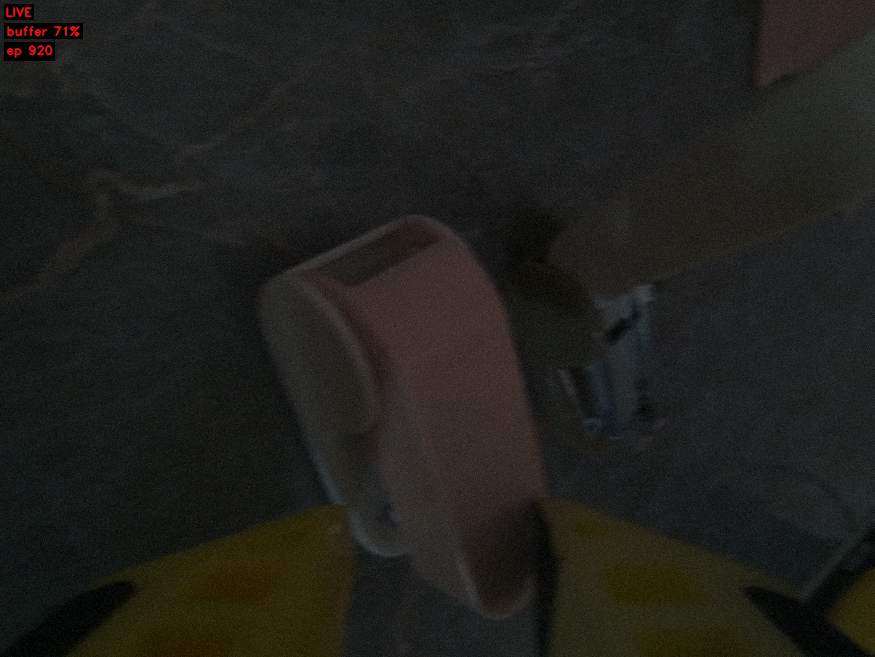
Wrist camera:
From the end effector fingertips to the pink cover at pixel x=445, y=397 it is 3.4 centimetres.
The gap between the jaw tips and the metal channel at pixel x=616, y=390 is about 5.9 centimetres.
